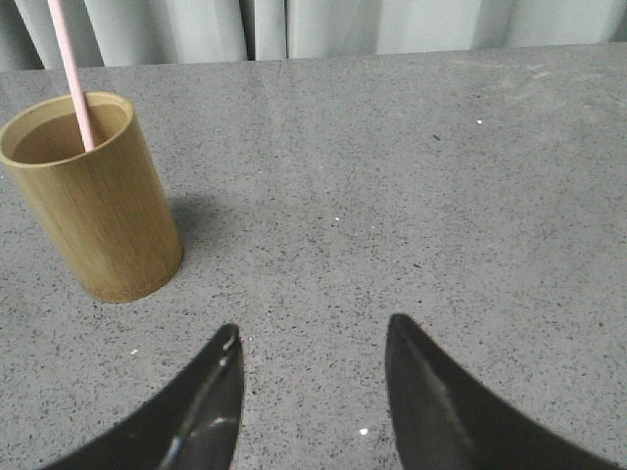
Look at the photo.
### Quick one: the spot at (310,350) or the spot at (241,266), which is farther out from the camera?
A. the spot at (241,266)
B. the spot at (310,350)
A

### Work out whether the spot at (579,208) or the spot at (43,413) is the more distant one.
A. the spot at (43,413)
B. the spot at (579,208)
B

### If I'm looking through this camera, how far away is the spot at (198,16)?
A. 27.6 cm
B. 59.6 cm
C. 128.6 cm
B

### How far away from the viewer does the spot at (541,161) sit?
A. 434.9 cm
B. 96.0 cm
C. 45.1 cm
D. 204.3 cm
C

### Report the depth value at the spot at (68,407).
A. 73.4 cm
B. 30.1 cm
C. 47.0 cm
B

